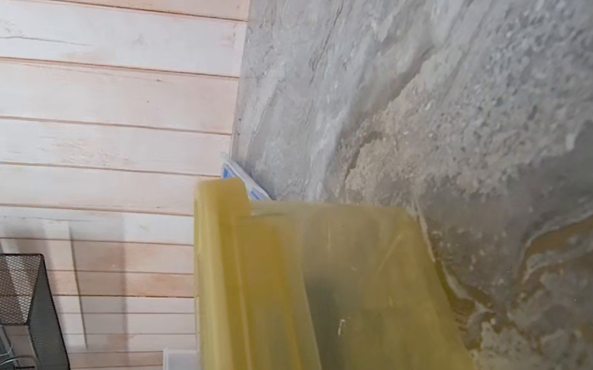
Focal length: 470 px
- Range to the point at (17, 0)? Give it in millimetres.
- 474 millimetres
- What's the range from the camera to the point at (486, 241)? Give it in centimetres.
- 13.9 centimetres
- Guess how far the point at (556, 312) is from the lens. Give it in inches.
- 4.5 inches
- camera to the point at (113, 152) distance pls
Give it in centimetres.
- 61.6 centimetres
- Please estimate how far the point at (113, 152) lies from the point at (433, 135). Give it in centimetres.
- 53.7 centimetres
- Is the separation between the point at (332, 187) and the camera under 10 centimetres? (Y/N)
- N
